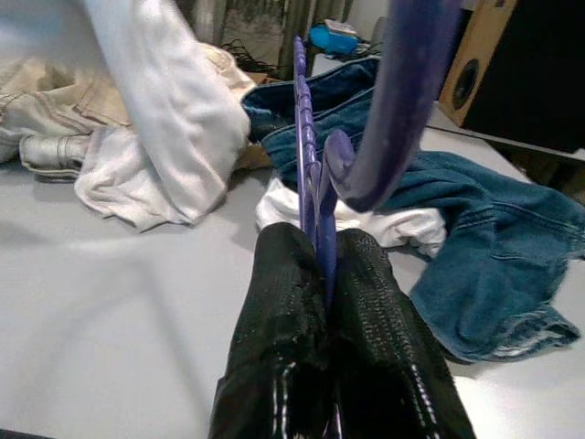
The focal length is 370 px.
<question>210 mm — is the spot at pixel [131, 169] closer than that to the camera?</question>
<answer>No.</answer>
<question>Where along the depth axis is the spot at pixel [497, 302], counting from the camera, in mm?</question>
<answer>260 mm.</answer>
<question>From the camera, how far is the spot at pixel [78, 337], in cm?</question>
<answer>20.6 cm.</answer>
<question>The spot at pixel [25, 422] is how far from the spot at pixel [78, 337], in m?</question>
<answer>0.046 m.</answer>
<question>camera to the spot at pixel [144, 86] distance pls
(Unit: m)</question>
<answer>0.267 m.</answer>
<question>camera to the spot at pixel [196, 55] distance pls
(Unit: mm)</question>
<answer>291 mm.</answer>
